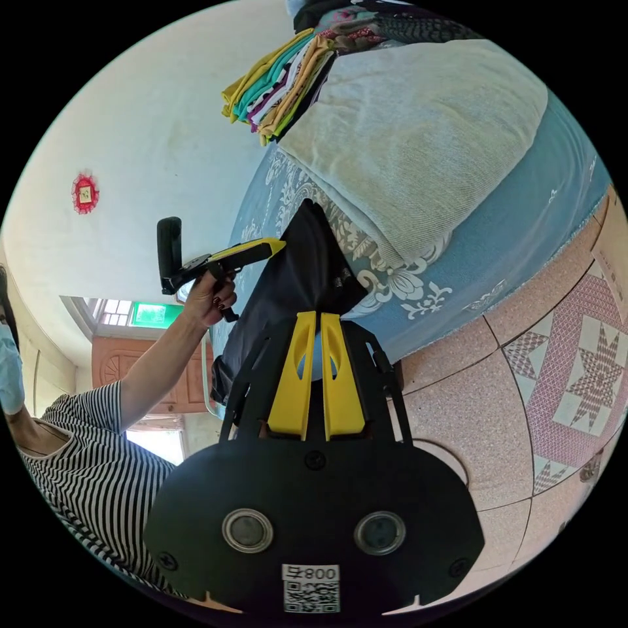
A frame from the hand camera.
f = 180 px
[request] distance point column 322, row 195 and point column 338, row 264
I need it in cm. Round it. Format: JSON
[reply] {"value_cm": 15}
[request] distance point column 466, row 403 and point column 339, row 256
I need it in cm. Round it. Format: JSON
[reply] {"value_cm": 66}
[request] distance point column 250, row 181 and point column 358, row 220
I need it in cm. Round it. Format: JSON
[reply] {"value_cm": 93}
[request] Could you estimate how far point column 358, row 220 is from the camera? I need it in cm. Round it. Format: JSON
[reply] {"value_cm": 14}
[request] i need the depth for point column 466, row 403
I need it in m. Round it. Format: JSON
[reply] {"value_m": 0.46}
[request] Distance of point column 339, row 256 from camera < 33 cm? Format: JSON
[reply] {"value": true}
